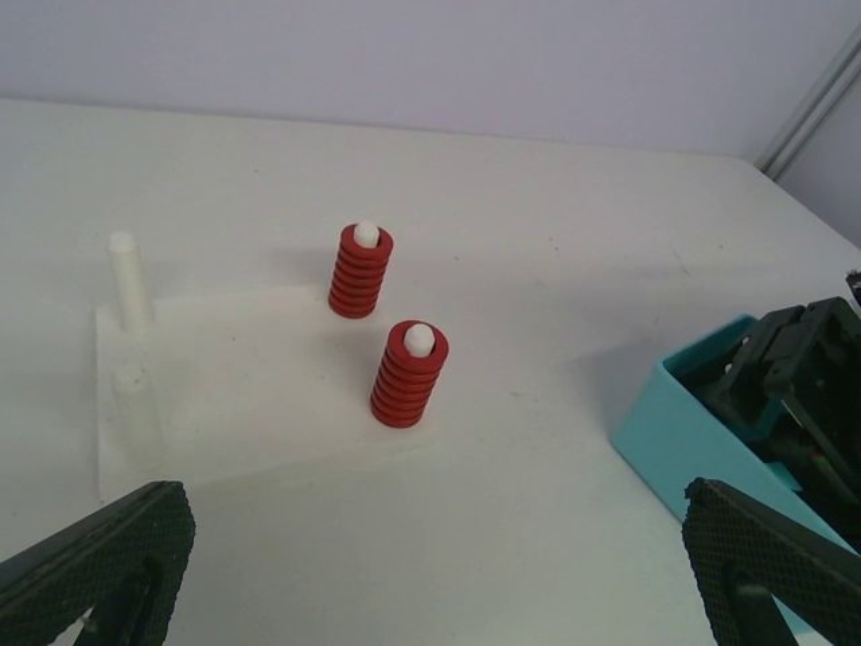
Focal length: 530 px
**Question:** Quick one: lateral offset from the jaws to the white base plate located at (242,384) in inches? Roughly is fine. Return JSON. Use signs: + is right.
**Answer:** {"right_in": -4}

